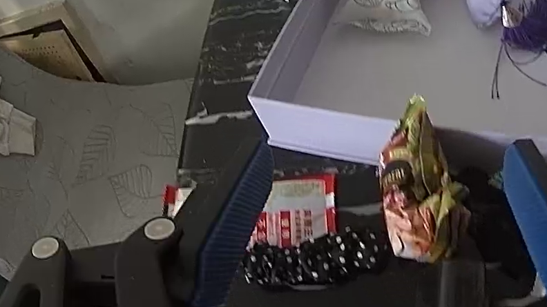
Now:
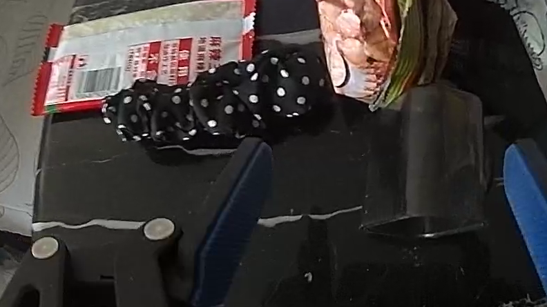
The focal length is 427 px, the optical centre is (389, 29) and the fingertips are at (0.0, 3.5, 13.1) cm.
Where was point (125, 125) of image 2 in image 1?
[252, 274]
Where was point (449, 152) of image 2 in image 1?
[464, 291]
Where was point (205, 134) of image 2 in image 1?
[308, 279]
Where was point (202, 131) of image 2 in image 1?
[307, 277]
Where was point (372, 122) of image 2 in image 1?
[417, 268]
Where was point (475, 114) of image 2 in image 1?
[481, 270]
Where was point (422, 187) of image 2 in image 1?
out of view
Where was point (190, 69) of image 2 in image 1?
[291, 233]
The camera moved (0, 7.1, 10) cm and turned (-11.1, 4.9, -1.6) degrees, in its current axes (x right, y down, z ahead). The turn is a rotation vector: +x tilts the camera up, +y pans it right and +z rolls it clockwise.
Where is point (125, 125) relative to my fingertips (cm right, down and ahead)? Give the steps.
Match in image 1: (252, 274)
Lens distortion: too large to triangulate
Depth by eye: about 16.2 cm
Right of the camera: about -11.9 cm
Down from the camera: about 4.3 cm
From the fingertips = (right, down, depth) - fingertips = (-11.9, 4.3, 16.2) - (0.0, 3.5, 13.1) = (-11.9, 0.8, 3.1) cm
Between the fingers? no
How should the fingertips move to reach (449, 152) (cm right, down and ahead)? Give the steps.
Match in image 1: (464, 291)
Lens distortion: too large to triangulate
Depth by eye: about 13.7 cm
Right of the camera: about 2.0 cm
Down from the camera: about 4.1 cm
From the fingertips = (right, down, depth) - fingertips = (2.0, 4.1, 13.7) - (0.0, 3.5, 13.1) = (2.0, 0.6, 0.6) cm
Between the fingers? maybe
